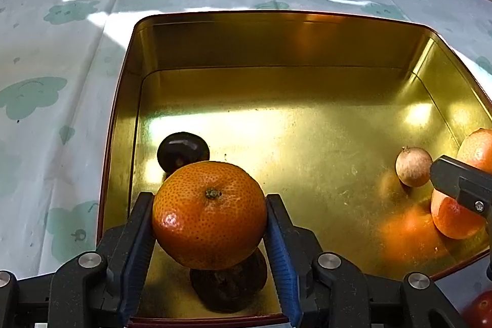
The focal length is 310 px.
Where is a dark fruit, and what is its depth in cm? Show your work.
Pixel: (182, 148)
Endpoints: (156, 159), (204, 141)
Size in pixels = √((204 − 156)² + (159 − 141)²) = 51 px
Physical size ≈ 2.7 cm
Depth = focal length × physical size / size in pixels = 310 × 2.7 / 51 = 16.4 cm
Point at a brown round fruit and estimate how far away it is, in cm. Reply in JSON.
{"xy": [413, 164], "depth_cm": 15.3}
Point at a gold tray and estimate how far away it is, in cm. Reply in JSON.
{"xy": [314, 103], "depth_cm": 21.0}
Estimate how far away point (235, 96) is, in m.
0.213
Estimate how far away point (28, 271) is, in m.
0.131
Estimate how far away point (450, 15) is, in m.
0.327
